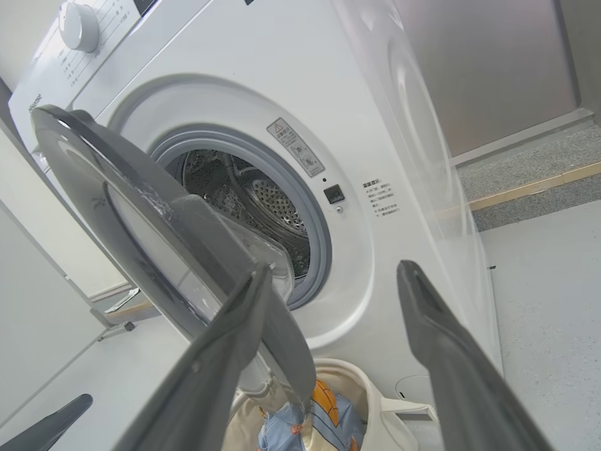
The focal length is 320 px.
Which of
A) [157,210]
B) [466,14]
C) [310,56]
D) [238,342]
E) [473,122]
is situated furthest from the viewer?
[473,122]

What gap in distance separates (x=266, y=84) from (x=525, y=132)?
113.8 cm

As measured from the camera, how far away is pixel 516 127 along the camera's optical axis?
1.09 metres

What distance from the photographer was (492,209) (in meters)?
0.94

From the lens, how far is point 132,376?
4.821 feet

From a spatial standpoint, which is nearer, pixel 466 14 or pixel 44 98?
pixel 44 98

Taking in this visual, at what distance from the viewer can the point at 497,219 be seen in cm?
94.3

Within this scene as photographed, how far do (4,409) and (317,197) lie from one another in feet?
7.17

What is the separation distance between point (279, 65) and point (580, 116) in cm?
118.0

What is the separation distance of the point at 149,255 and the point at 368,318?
41.3 centimetres

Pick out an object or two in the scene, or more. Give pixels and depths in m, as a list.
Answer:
- washing machine (388, 98): 0.368 m

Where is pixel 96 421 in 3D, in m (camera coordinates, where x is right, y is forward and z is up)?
(-0.801, 1.288, -0.774)

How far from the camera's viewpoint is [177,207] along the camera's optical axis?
9.72 inches

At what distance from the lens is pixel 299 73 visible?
33.8 cm

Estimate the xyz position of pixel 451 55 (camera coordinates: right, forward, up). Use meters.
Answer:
(0.541, 1.067, 0.613)

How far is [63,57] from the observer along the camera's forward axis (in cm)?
47.4

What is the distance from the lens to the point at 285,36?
1.066ft

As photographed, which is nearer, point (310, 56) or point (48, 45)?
point (310, 56)
